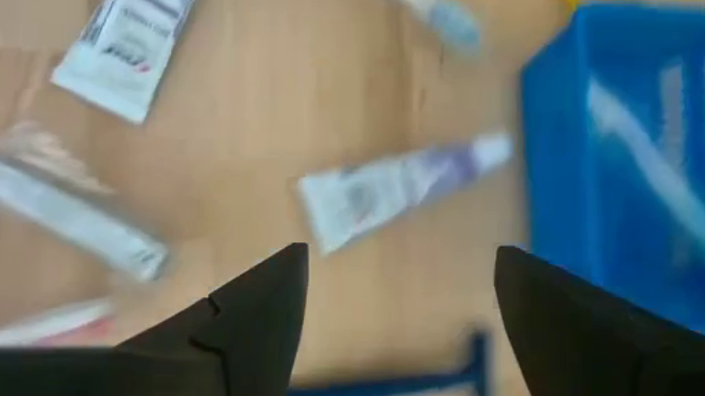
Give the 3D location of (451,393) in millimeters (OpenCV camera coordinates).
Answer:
(52, 102, 232)

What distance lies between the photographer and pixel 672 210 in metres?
0.213

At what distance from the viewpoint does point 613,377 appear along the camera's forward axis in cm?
6.3

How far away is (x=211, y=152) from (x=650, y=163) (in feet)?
0.699

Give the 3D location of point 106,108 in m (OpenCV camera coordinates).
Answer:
(-0.102, -0.037, 0.186)

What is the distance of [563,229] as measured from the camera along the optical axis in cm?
20.4

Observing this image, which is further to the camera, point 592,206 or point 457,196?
point 457,196

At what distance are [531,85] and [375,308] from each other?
0.138m

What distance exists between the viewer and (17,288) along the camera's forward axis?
18.2 centimetres

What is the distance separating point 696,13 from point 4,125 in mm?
297

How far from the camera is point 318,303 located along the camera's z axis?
0.213 m

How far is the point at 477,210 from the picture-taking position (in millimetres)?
231

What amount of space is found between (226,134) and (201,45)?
40 mm

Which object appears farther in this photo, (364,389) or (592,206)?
(364,389)

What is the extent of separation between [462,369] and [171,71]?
0.202 m

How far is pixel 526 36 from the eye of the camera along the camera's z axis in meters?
0.234

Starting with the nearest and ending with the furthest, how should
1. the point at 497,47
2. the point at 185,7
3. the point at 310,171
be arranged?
the point at 185,7
the point at 310,171
the point at 497,47

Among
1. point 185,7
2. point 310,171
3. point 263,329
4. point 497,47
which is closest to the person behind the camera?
point 263,329

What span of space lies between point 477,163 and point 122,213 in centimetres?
15.8

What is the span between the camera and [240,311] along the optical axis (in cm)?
7.0

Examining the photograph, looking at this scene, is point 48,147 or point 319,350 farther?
point 319,350

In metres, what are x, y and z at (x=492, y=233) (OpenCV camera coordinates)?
(0.074, 0.019, 0.234)

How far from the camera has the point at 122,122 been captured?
0.188 meters
